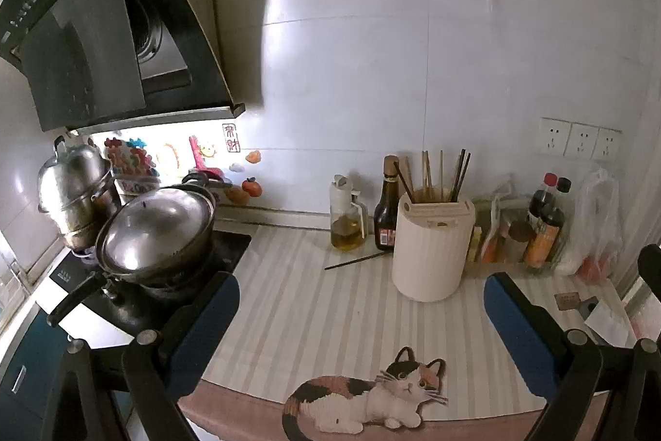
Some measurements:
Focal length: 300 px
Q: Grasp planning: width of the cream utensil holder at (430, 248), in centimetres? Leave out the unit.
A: 13.5
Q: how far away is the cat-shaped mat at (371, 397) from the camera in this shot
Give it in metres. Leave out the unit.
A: 0.404
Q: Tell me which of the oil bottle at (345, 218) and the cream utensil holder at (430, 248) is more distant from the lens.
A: oil bottle
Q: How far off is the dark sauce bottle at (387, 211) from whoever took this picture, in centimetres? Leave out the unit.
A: 63.9
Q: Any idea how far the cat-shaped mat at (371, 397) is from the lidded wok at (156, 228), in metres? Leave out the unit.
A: 0.553
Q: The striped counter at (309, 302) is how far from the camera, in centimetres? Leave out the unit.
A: 57.5
